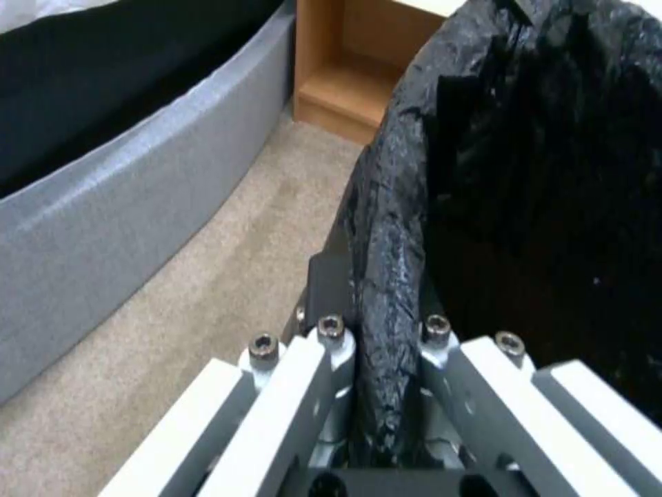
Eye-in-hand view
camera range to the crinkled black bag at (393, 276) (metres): 0.102
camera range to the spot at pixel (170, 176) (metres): 0.540
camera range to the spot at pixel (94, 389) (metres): 0.462
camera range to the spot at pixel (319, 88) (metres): 0.902
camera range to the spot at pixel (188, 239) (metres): 0.626
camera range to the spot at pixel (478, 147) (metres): 0.170
